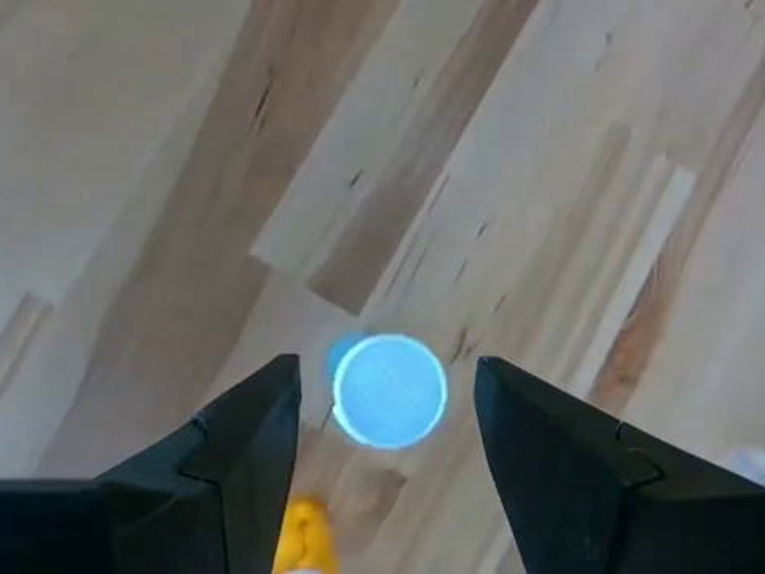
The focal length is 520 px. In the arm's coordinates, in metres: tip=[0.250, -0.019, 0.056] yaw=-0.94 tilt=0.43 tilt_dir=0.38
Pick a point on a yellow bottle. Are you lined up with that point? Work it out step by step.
Yellow bottle: at (302, 539)
Going straight down, the gripper lands at: (357, 360)
Gap right in the image ≈ -0.019 m
Gap up in the image ≈ -0.059 m
Image right, in the arm's axes = (cos(yaw), sin(yaw)) = (cos(-0.94), sin(-0.94)) = (0.590, -0.808)
Image up, in the arm's axes = (-sin(yaw), cos(yaw)) = (0.808, 0.590)
Move = gap right * image right + gap up * image up = -0.019 * (0.590, -0.808) + (-0.059) * (0.808, 0.590) = (-0.059, -0.019) m
Target = tip + move = (0.250, -0.019) + (-0.059, -0.019) = (0.191, -0.038) m
Length of the move = sqrt((-0.059)^2 + (-0.019)^2) = 0.062 m
Lined up (within 0.02 m)? 0.062 >= 0.02, so no
